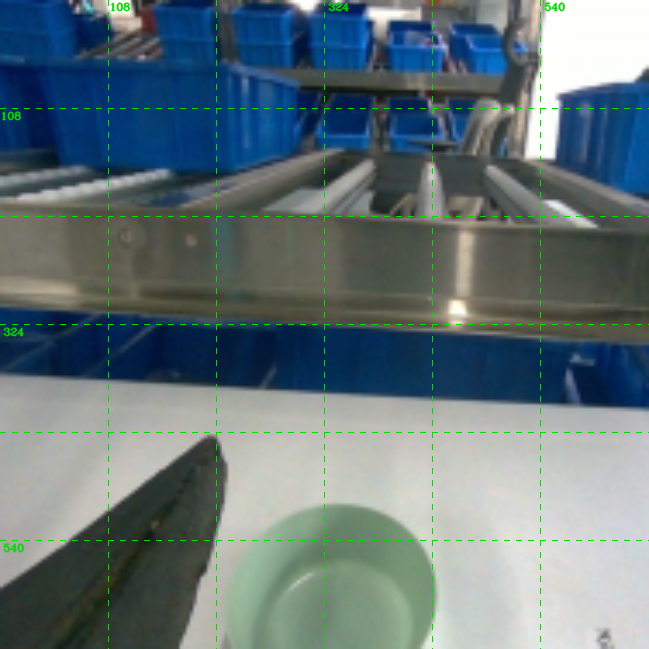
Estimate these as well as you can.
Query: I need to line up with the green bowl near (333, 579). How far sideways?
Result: 56 mm left
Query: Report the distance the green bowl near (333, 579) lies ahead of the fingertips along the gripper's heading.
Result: 158 mm
